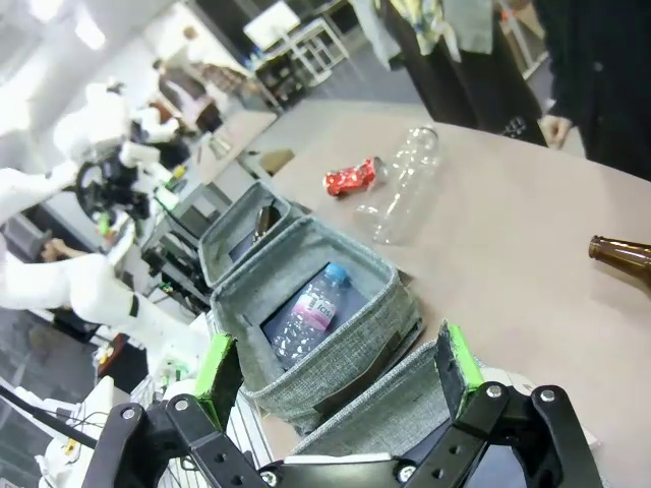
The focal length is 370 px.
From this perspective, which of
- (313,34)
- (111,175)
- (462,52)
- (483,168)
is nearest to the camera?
(483,168)

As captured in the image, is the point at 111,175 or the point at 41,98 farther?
the point at 41,98

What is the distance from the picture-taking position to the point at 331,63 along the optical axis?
485.9cm

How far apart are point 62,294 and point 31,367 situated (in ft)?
12.578

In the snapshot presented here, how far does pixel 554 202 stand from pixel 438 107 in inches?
31.24

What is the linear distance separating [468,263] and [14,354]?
185.32 inches

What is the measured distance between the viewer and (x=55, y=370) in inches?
131.87

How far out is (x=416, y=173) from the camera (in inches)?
25.62

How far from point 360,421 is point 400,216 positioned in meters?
0.357

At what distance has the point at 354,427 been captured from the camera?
347 mm

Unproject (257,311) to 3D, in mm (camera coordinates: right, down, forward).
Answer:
(-119, 105, 629)

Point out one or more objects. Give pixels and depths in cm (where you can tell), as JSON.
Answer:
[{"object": "clear bottle", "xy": [402, 188]}, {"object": "brown bottle", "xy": [620, 254], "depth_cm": 28.8}, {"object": "red can", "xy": [351, 178], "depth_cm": 71.4}]

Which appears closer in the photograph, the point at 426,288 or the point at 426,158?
the point at 426,288

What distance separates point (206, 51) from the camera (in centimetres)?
406.8

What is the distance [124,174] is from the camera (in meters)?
0.647

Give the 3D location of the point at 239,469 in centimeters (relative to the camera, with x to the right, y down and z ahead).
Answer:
(-2.1, 5.4, 7.8)

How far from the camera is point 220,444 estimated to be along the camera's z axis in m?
0.086

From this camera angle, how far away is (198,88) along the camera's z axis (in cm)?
416.3
